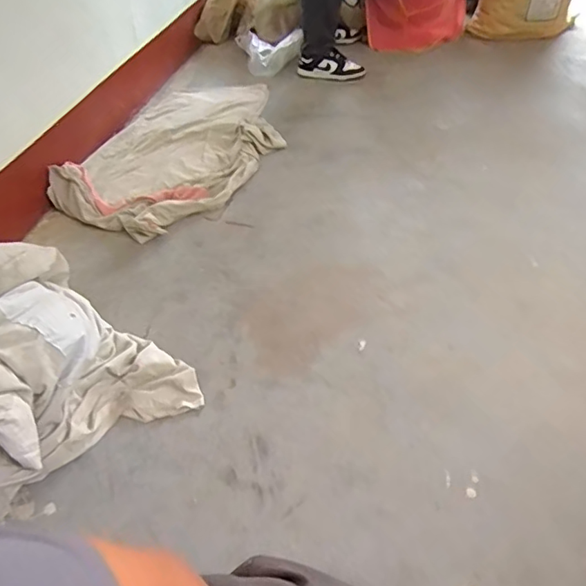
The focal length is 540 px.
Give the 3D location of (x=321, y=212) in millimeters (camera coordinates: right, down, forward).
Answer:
(78, -221, 1471)

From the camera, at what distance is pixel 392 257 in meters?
1.33

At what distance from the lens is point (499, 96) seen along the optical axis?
207.8cm

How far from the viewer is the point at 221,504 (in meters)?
0.94

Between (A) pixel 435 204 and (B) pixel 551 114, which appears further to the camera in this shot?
(B) pixel 551 114

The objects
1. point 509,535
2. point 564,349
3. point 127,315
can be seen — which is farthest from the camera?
point 127,315

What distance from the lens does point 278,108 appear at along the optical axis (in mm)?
2010

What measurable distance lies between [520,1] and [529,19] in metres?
0.09

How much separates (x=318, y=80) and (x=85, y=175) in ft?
3.71

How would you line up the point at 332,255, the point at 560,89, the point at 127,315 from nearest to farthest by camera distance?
the point at 127,315 < the point at 332,255 < the point at 560,89

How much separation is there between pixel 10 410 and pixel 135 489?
0.846 ft

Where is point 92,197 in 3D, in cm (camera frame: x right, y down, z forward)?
(-54.2, -25.9, 142.1)

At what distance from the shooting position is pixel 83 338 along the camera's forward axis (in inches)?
37.67

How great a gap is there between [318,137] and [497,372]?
1065 millimetres

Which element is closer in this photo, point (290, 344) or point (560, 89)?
point (290, 344)

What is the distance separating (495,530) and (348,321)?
0.47 m

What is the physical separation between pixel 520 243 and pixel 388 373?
1.594ft

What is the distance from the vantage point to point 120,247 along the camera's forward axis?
4.489 ft

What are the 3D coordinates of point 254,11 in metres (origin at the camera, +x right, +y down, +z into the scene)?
(-0.191, -1.410, 2.616)

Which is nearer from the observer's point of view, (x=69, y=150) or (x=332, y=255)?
(x=332, y=255)

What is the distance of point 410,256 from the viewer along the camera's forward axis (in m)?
1.32

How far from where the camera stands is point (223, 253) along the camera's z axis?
1351mm

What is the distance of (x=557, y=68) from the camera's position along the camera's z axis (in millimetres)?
2187
